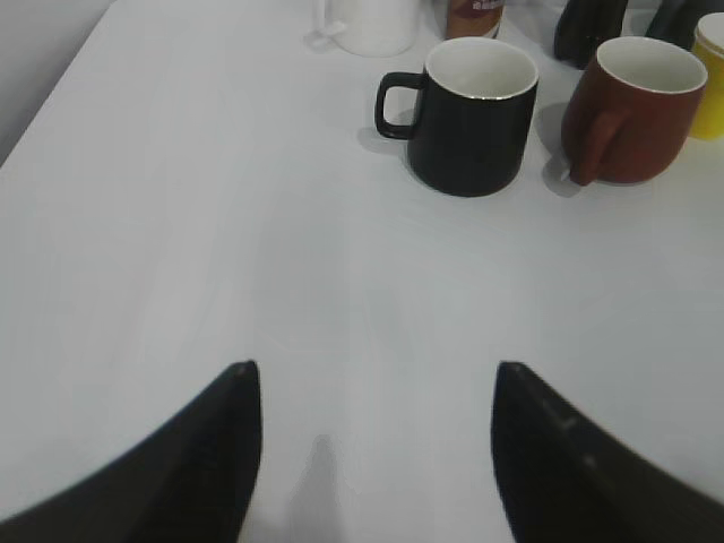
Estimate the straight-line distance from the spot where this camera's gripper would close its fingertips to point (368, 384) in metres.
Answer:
0.20

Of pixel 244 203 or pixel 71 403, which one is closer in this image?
pixel 71 403

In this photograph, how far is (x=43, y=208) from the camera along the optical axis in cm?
40.4

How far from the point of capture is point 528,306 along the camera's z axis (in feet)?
1.17

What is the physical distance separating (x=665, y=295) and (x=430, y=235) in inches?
6.16

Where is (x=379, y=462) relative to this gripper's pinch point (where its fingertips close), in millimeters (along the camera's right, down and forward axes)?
(7, 75, 165)

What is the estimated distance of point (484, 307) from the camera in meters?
0.35

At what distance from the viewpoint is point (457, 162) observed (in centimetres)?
40.1

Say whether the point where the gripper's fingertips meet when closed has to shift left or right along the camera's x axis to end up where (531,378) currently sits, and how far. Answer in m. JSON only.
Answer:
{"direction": "right", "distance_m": 0.030}

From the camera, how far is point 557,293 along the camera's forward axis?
1.189 ft

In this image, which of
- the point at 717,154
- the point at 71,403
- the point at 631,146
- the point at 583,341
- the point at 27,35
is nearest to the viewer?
the point at 71,403

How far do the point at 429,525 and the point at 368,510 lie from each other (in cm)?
3.0

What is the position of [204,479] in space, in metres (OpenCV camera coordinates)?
(-0.024, 0.034, 0.085)

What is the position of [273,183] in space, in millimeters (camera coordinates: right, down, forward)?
(-68, -53, 428)

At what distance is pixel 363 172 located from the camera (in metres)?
0.44

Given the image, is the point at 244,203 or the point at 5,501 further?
the point at 244,203

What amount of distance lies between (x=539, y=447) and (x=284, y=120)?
16.99 inches

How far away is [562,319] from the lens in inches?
13.71

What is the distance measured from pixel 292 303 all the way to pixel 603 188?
0.26 metres

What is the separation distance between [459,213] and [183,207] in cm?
20.3

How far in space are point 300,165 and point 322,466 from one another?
0.24 metres

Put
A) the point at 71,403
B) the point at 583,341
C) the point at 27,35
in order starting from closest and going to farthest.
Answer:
the point at 71,403, the point at 583,341, the point at 27,35

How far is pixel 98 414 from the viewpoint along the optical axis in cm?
30.0

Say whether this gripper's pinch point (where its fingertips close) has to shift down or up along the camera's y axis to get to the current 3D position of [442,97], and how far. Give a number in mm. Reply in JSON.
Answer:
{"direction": "up", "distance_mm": 136}

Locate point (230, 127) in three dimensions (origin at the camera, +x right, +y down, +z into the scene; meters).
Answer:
(-0.112, -0.107, 0.475)

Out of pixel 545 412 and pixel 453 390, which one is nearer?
pixel 545 412

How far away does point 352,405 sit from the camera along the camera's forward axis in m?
0.31
